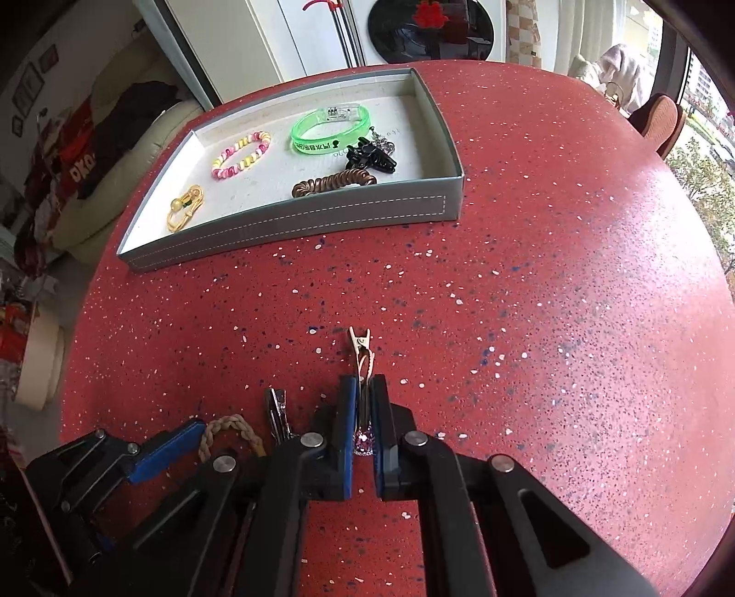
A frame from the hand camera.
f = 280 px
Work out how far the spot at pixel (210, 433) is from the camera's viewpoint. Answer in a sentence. The spot at pixel (210, 433) lies at roughly 0.139 metres from the camera.
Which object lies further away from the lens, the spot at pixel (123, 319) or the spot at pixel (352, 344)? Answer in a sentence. In terms of distance to the camera, between the spot at pixel (123, 319) and the spot at pixel (352, 344) the larger belongs to the spot at pixel (123, 319).
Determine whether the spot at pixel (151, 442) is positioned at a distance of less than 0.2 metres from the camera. Yes
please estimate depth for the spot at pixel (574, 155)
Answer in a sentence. Along the camera's viewing axis, the spot at pixel (574, 155) is 0.173 metres out.
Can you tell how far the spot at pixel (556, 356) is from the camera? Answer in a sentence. Measured from the camera, the spot at pixel (556, 356) is 0.123 metres away.
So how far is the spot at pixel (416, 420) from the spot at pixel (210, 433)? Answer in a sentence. A string stretched from the spot at pixel (416, 420) to the spot at pixel (210, 433) would measure 0.118 metres.
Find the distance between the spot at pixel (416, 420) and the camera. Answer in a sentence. From the viewpoint of this photo, the spot at pixel (416, 420) is 0.128 metres away.
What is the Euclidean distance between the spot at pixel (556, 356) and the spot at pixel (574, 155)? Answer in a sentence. distance from the spot at pixel (556, 356) to the spot at pixel (574, 155) is roughly 0.201 metres
